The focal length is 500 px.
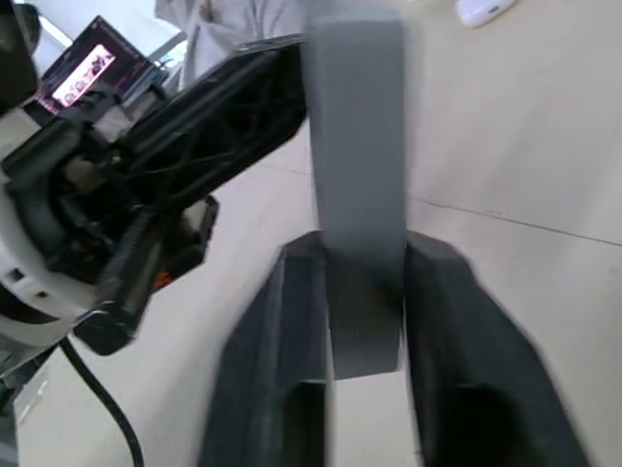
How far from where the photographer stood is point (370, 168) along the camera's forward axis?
83 millimetres

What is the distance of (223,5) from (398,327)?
98.1cm

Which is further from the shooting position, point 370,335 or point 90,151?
point 90,151

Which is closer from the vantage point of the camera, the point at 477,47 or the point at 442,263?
the point at 442,263

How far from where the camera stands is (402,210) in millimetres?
86

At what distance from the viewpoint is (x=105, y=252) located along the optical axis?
0.143m

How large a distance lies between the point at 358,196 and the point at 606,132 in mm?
238

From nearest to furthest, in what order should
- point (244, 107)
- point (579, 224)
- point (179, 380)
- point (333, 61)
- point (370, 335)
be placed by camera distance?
point (333, 61) < point (370, 335) < point (244, 107) < point (579, 224) < point (179, 380)

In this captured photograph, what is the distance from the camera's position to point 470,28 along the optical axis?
0.419m

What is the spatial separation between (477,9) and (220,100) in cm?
36.0

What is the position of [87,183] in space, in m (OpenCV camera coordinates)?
(-0.060, -0.014, 0.134)

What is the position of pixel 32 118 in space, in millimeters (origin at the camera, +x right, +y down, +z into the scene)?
(-89, -37, 159)

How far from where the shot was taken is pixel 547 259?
0.241 meters

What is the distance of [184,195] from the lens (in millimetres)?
137

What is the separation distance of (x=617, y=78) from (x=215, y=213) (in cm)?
24.9

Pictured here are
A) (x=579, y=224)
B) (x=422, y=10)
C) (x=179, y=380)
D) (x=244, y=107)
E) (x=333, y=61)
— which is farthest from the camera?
(x=422, y=10)

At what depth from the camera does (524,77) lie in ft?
1.095

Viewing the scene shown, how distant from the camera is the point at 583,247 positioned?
0.232 meters

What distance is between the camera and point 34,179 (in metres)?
0.133

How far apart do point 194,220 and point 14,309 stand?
2.47 inches

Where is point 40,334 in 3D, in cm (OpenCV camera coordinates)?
(-9.0, 3.4, 16.6)

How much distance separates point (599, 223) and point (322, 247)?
0.198 metres
